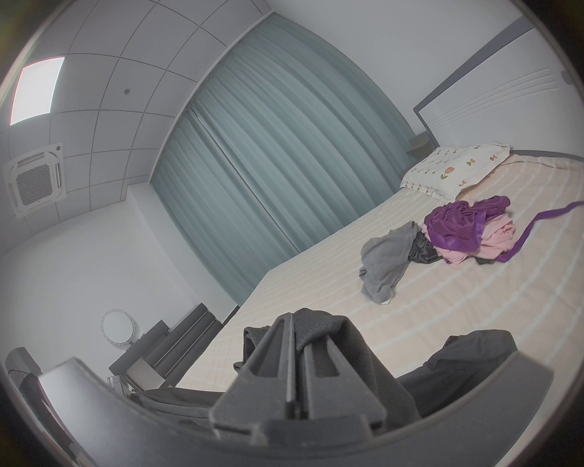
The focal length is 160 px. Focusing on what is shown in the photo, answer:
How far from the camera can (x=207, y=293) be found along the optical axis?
2348mm

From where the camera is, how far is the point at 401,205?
2.786 ft

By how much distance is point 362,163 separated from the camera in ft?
4.47

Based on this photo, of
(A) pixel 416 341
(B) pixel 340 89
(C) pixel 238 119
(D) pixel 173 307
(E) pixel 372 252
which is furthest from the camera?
(D) pixel 173 307

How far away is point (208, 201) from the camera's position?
2026 mm

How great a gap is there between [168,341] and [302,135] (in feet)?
9.53

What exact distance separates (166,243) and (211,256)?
79.8 centimetres

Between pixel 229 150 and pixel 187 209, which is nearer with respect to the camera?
pixel 229 150

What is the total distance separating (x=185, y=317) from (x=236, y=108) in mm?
3027

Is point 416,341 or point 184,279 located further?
point 184,279

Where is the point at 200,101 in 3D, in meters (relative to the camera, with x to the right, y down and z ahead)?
(-1.204, -1.742, 1.549)

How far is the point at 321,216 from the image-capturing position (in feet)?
5.44

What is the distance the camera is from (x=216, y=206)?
201.1 cm

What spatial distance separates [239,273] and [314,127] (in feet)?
7.09

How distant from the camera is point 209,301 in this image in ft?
7.52

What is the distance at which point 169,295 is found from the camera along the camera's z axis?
2.11 meters

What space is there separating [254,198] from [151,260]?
211.9cm

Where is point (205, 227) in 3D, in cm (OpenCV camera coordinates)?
(-128.9, -9.6, 220.9)

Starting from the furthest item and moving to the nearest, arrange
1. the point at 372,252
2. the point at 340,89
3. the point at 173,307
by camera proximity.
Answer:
the point at 173,307 → the point at 340,89 → the point at 372,252

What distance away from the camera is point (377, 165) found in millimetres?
1332

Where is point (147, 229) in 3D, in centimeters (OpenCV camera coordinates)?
(-234.0, -6.8, 204.7)

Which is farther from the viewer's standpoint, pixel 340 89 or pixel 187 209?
pixel 187 209

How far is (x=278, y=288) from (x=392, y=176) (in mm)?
1424
